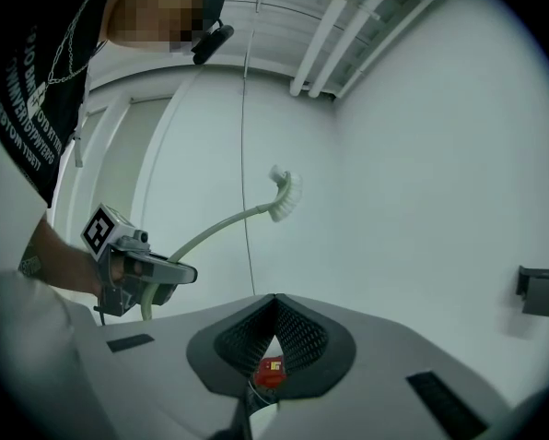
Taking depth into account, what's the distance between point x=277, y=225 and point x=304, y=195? 0.290 metres
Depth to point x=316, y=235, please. 0.938 metres
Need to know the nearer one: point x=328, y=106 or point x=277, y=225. point x=277, y=225
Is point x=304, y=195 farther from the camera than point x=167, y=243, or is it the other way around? point x=304, y=195
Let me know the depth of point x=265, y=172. 0.904 metres
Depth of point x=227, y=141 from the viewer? 0.868 metres
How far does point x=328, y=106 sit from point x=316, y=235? 1.304 metres
